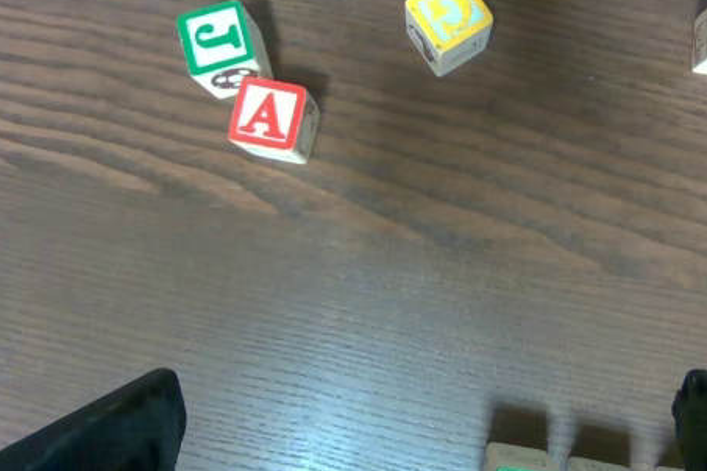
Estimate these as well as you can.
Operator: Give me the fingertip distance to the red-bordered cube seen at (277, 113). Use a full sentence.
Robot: Measured from the fingertips, the red-bordered cube seen at (277, 113) is 0.164 m away.
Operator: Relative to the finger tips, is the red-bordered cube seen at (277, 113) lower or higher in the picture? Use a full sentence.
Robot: The red-bordered cube seen at (277, 113) is higher in the picture.
